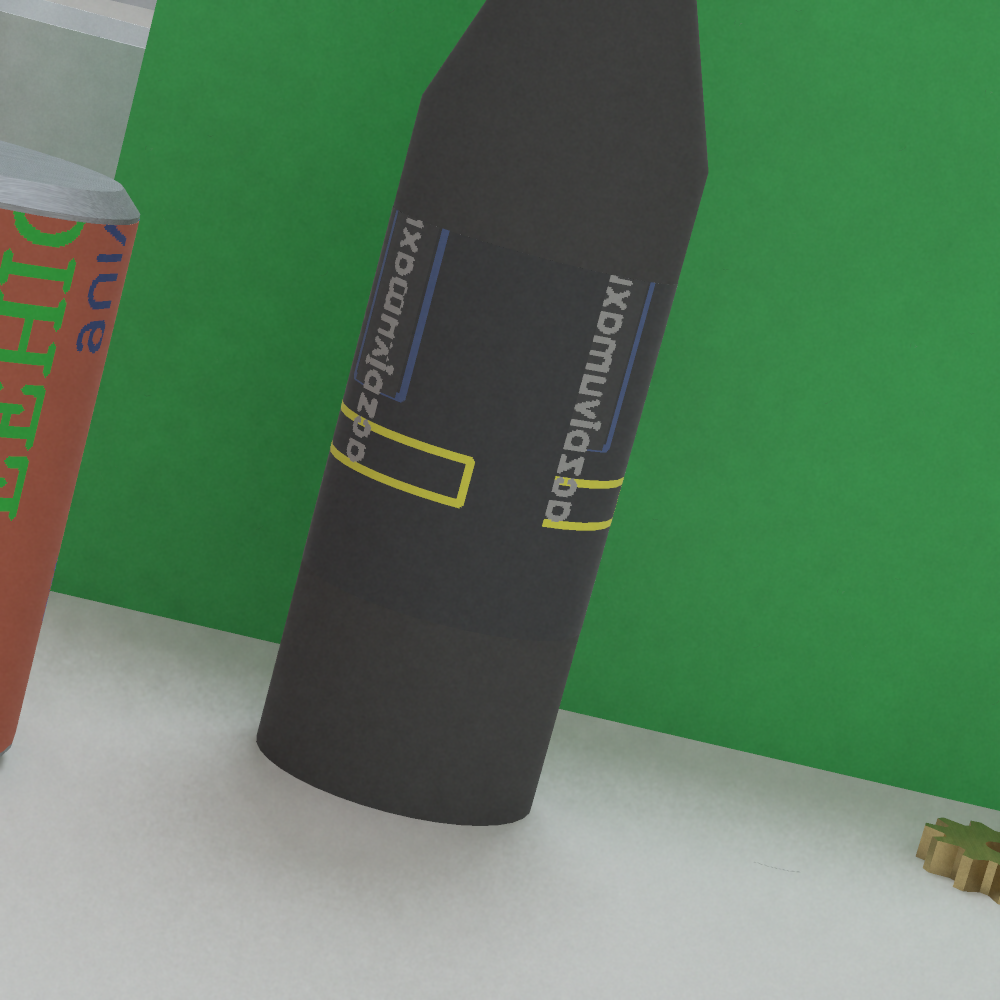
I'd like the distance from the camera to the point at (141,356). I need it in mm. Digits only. 620
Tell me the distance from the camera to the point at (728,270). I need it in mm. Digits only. 630
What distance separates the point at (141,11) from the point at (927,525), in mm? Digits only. 4275
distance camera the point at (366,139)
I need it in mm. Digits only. 615
